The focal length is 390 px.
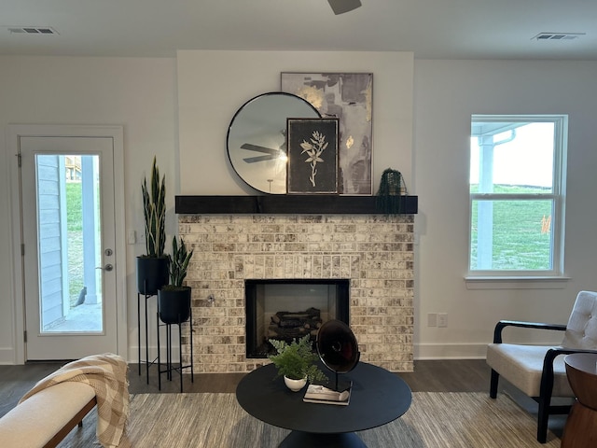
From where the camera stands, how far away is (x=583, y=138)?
361 cm

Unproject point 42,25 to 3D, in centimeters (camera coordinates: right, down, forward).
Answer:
(-183, -141, 282)

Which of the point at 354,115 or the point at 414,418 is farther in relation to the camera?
the point at 354,115

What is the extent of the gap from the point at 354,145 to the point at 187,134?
143 cm

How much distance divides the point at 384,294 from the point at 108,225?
2.50 meters

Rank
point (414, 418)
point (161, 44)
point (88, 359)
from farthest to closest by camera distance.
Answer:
point (161, 44) > point (414, 418) > point (88, 359)

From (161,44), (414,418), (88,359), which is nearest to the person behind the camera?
(88,359)

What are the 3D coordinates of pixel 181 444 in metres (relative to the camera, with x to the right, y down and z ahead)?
(-0.69, 1.30, 2.32)

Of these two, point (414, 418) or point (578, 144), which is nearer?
point (414, 418)

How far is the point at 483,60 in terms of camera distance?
3531mm

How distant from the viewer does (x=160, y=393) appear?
9.79 ft

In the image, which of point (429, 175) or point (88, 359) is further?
point (429, 175)

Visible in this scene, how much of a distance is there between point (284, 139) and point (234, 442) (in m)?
2.23

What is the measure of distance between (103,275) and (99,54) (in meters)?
1.92

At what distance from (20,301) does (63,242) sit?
0.65 metres

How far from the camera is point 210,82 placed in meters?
3.33

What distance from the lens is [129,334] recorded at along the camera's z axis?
358 cm

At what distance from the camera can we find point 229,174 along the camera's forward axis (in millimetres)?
3373

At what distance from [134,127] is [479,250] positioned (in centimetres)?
335

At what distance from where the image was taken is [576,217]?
3639 mm

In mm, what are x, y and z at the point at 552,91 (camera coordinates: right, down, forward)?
(2305, -1205, 3580)

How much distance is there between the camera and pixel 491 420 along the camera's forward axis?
257 cm

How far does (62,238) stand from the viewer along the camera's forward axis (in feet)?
11.5
